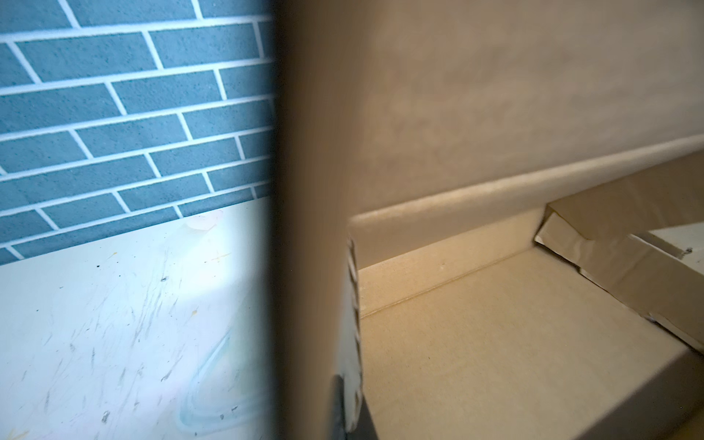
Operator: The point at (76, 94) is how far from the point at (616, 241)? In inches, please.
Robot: Roughly 23.7 inches.
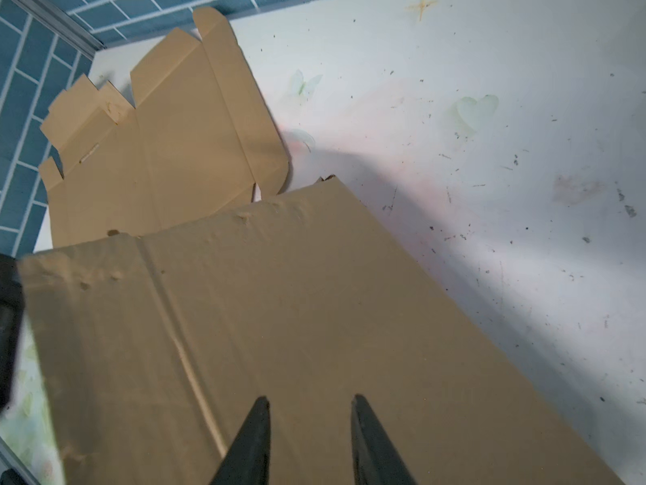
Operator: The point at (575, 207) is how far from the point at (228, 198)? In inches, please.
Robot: Roughly 13.5 inches.
